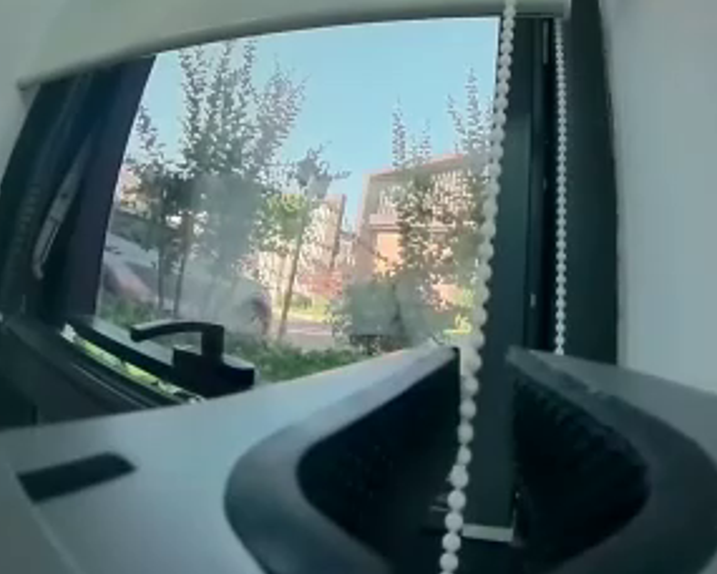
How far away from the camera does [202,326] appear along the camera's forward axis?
460 mm

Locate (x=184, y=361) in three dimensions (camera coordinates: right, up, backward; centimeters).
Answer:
(-20.3, -9.1, -47.0)

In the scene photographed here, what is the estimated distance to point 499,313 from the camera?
0.766ft

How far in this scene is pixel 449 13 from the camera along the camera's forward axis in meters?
0.218

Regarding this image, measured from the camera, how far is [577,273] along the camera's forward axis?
18.1 cm

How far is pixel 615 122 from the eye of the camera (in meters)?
0.173

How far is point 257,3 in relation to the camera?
0.945 ft

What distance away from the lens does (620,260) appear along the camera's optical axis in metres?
0.172

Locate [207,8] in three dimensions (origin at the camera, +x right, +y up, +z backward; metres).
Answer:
(-0.167, 0.253, -0.315)

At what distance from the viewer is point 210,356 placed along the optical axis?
1.515 feet

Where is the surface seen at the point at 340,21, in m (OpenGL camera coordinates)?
(-0.026, 0.201, -0.255)

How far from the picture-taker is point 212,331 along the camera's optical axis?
464 mm
